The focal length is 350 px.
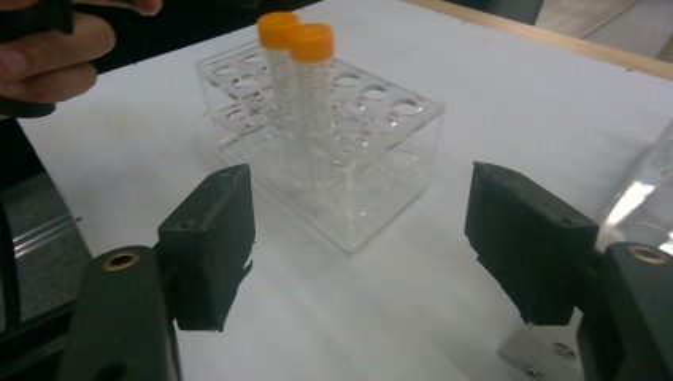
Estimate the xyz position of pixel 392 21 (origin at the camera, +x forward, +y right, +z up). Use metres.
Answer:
(0.471, 0.078, 0.231)

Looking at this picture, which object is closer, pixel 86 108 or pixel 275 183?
pixel 275 183

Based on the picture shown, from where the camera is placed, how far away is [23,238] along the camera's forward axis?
1.028 m

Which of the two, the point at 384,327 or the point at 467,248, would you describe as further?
the point at 467,248

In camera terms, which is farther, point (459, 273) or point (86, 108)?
point (86, 108)

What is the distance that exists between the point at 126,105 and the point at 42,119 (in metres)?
0.076

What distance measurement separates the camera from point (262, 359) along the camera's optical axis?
17.5cm

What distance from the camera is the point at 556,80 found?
355 millimetres

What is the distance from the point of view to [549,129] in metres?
0.299

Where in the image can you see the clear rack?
[334, 170]

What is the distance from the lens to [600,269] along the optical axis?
0.221 feet

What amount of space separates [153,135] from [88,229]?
104 millimetres

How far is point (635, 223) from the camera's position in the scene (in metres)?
0.137

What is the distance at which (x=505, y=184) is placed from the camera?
8.6 cm

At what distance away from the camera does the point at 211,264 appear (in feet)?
0.237

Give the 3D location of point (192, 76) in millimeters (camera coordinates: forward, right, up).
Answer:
(379, -158, 125)

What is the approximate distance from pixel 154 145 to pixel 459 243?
0.848 feet

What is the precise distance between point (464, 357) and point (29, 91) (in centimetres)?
25.5
